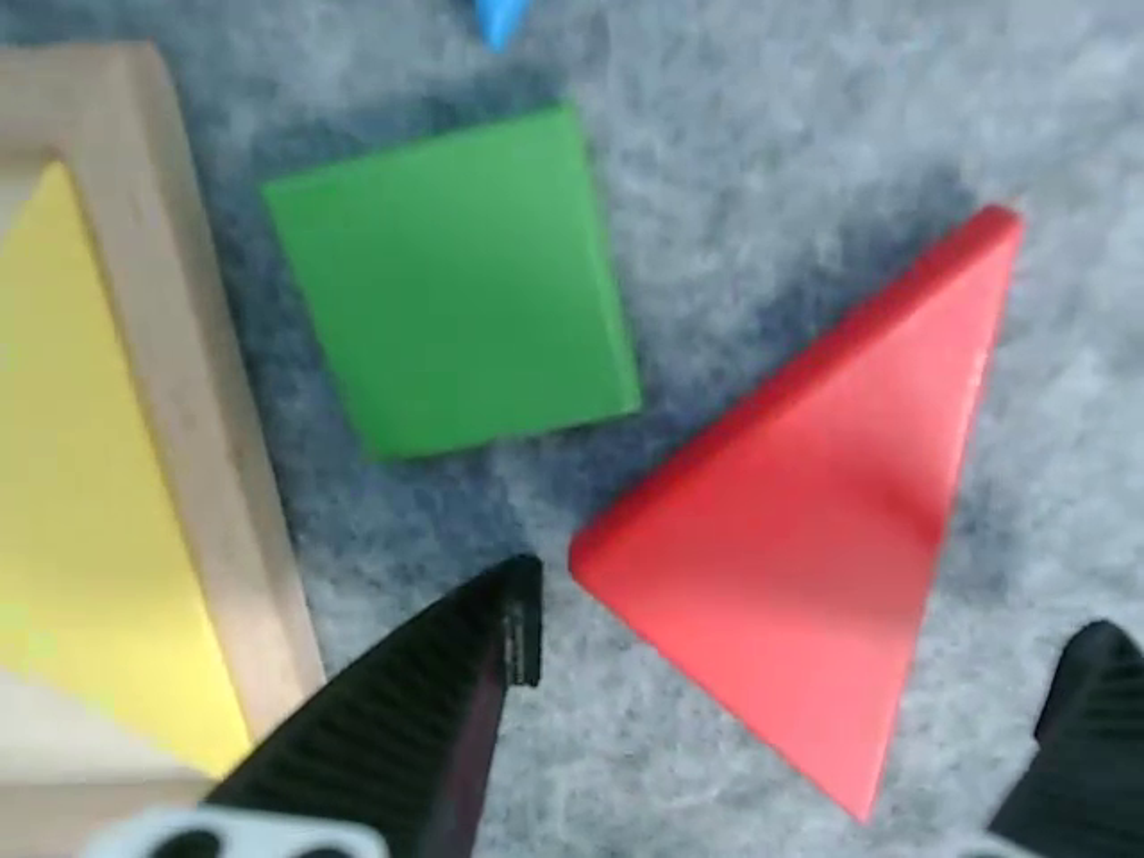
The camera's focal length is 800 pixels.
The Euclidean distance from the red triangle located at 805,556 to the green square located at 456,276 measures 0.057 m.
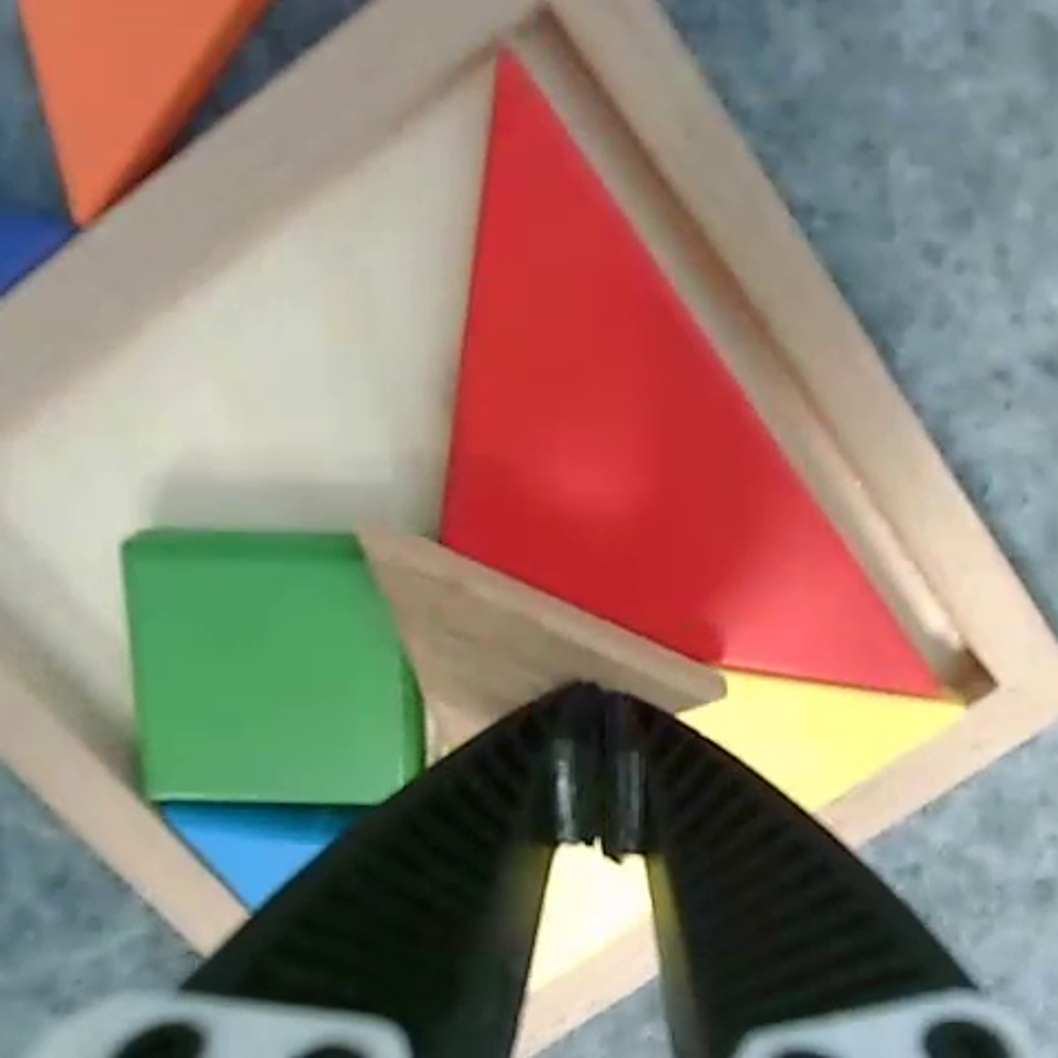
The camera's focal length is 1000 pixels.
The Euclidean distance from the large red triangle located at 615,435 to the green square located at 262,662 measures 0.053 m.
